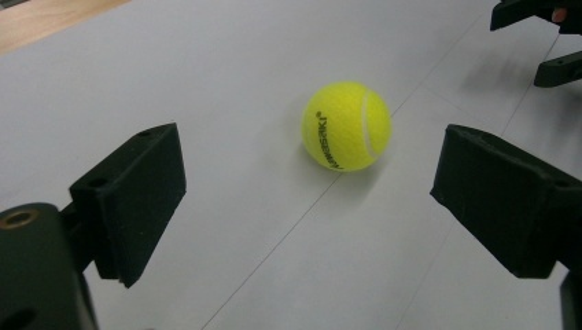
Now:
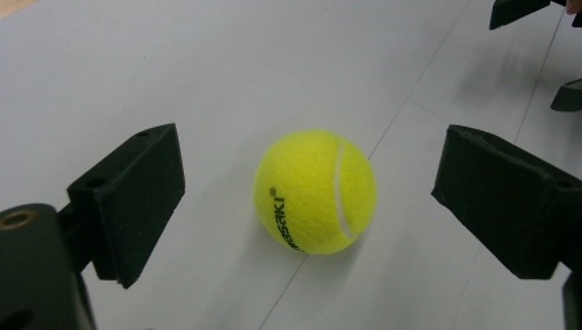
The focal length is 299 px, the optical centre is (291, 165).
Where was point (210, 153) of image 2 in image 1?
[266, 105]
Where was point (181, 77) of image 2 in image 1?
[246, 54]
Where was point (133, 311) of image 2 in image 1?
[209, 198]
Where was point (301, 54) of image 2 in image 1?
[337, 46]
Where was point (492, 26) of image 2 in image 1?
[491, 28]
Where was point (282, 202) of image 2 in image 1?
[324, 120]
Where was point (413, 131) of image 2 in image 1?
[423, 107]
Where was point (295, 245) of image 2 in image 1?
[331, 155]
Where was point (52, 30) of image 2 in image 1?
[154, 15]
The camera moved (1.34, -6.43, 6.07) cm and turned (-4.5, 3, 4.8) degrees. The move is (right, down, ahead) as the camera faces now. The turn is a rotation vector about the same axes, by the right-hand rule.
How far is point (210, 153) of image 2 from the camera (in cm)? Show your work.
In image 1: (266, 105)
Lens distortion: small
Without the rotation = (266, 105) rotated by (4.5, -3, -4.8) degrees = (243, 83)
Disparity in y = 83 - 153 = -70 px
Pixels from centre = 83 - 165 = -82 px
Depth = (focal length * move down - pixels from centre * move ahead) / disparity = (299 * (-6.43) - (-82) * 6.07) / (-70) = (-1922.57 - (-497.74)) / (-70) = -1424.83 / (-70) = 20.4 cm
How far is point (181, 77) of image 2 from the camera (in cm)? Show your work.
In image 1: (246, 54)
Lens distortion: small
Without the rotation = (246, 54) rotated by (4.5, -3, -4.8) degrees = (218, 30)
Disparity in y = 30 - 77 = -47 px
Pixels from centre = 30 - 165 = -135 px
Depth = (focal length * move down - pixels from centre * move ahead) / disparity = (299 * (-6.43) - (-135) * 6.07) / (-47) = (-1922.57 - (-819.45)) / (-47) = -1103.12 / (-47) = 23.5 cm
